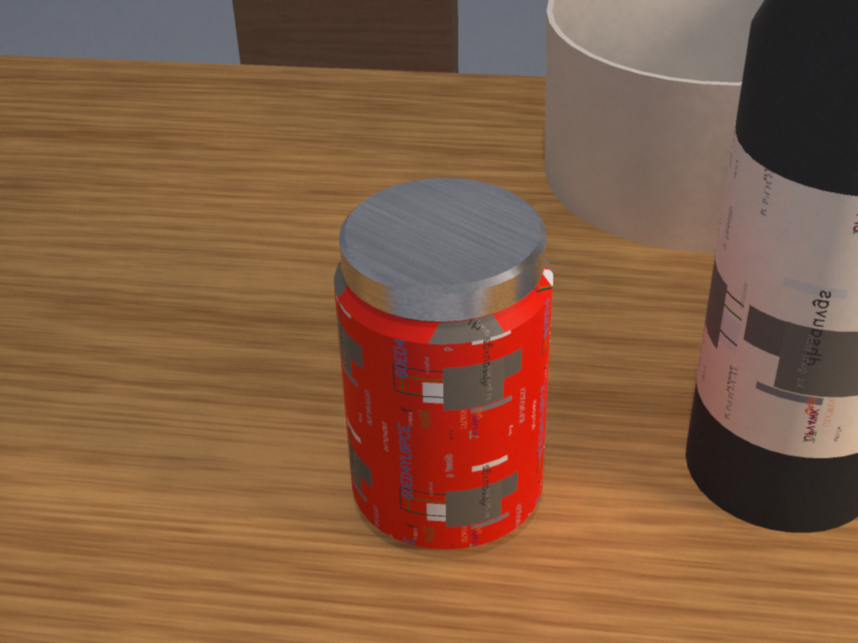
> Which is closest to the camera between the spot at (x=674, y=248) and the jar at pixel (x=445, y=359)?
The jar at pixel (x=445, y=359).
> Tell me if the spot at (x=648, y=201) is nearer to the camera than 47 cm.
No.
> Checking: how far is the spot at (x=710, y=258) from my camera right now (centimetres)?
59.5 cm.
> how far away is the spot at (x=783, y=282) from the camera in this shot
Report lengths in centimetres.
38.5 cm.
